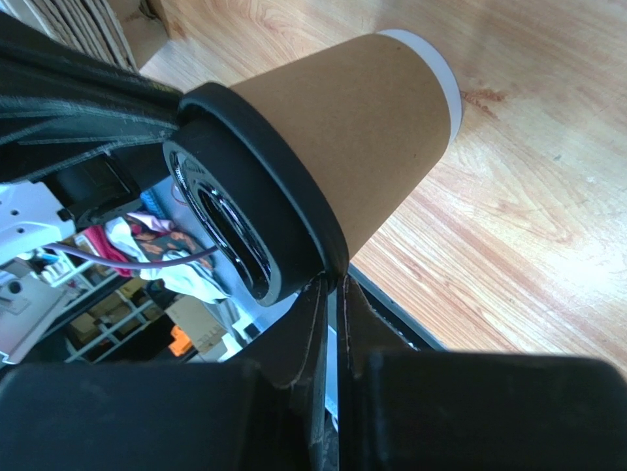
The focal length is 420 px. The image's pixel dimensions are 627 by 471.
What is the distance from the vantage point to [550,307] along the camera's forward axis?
0.671ft

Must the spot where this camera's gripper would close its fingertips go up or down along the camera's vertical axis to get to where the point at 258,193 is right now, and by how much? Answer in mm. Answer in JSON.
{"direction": "up", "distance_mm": 29}

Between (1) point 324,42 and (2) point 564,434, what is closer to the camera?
(2) point 564,434

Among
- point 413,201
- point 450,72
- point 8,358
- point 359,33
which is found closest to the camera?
point 450,72

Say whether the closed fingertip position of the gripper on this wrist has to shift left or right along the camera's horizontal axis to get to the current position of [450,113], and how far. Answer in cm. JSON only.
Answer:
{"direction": "right", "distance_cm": 5.0}

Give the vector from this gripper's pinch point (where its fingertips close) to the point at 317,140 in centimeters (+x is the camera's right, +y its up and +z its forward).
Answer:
(-0.4, 4.7, -1.3)

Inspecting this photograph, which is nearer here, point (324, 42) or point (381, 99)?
point (381, 99)

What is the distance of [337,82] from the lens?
0.149m

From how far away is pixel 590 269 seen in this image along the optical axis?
0.567 ft

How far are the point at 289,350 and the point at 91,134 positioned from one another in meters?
0.125

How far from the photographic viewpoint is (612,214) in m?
0.150

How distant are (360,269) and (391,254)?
57 mm

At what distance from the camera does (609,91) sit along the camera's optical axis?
0.416ft

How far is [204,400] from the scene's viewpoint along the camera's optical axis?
0.033m

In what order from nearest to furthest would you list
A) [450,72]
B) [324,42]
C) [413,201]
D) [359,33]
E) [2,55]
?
[2,55], [450,72], [359,33], [324,42], [413,201]

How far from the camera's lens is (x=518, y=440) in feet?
0.096

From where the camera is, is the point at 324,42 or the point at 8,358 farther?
the point at 8,358

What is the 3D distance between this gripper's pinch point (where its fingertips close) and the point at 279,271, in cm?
2.3

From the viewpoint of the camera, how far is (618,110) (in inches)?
5.04

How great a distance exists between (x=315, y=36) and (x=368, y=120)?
0.311 ft

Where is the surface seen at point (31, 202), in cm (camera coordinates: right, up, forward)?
(-28.3, 3.3, 43.3)

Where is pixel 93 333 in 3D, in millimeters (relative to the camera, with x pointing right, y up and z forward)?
(-2321, -1040, 4539)

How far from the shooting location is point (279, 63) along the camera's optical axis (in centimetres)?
25.6

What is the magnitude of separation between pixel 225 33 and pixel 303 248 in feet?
0.699

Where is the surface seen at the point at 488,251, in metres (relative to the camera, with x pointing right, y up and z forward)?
(0.091, -0.008, 0.214)

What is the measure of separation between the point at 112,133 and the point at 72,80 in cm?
2.4

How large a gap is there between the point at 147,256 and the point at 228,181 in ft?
2.877
